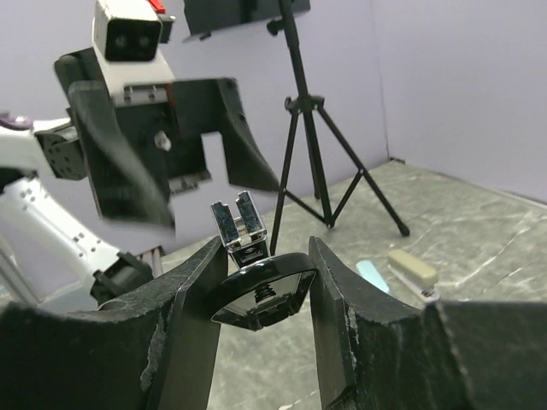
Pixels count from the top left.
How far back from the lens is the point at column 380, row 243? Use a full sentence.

In this image, the depth of the point at column 380, row 243 is roughly 66.6 centimeters.

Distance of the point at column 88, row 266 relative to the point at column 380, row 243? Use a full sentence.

A string stretched from the point at column 380, row 243 to the point at column 88, row 266 would measure 51.5 centimeters.

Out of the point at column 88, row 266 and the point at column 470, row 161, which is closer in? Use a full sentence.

Comparing the point at column 88, row 266 and the point at column 470, row 161, the smaller distance from the camera belongs to the point at column 88, row 266.

